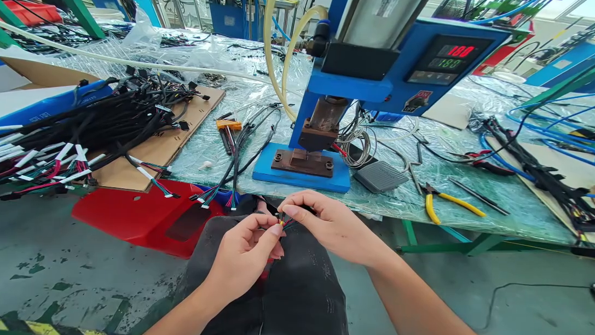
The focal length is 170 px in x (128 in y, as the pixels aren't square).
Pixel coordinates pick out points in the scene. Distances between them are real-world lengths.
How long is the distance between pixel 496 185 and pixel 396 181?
0.289m

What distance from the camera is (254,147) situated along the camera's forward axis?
42.5cm

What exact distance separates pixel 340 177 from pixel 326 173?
3.7 centimetres

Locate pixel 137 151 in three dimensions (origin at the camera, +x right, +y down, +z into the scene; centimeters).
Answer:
(-34.2, -4.6, 33.1)

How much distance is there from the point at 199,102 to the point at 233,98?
116 mm

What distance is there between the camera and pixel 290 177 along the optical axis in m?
0.353

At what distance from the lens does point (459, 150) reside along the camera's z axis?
1.874 feet

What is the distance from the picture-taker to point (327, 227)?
0.188 metres

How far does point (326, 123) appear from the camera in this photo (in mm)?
254

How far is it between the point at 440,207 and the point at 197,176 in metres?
0.518

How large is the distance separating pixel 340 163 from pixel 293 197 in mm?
207

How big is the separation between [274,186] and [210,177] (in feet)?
0.439

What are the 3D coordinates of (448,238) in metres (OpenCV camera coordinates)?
(1.015, 0.641, 1.257)

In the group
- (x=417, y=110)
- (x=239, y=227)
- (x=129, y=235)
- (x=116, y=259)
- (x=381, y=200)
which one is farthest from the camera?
(x=116, y=259)

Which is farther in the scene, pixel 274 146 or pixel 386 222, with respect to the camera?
pixel 386 222

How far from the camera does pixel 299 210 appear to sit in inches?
8.35

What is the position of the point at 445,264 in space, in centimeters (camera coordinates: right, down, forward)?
(89.4, 78.5, 110.9)

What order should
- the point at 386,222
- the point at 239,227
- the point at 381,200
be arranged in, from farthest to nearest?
1. the point at 386,222
2. the point at 381,200
3. the point at 239,227

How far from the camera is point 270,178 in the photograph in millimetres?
348

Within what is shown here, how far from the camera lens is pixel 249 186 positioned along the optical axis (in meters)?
0.334

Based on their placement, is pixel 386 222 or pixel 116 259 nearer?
pixel 116 259

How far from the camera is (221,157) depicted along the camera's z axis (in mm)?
381

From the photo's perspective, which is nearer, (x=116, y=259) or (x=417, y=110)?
(x=417, y=110)
